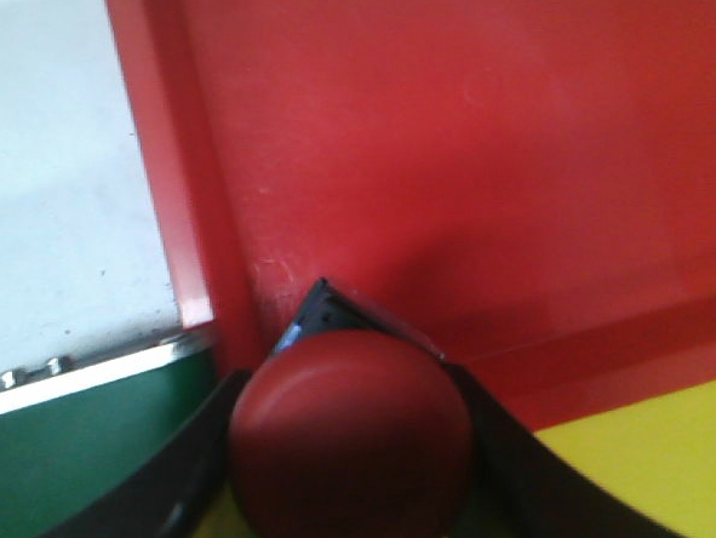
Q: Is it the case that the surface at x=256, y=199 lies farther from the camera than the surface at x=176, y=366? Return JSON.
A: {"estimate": true}
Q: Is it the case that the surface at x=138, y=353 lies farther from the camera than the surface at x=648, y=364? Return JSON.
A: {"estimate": false}
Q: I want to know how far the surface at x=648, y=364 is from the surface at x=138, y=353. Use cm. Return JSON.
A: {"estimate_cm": 17.7}
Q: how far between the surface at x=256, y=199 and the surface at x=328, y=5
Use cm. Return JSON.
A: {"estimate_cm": 8.8}
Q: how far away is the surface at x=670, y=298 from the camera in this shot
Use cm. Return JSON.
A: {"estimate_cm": 26.0}
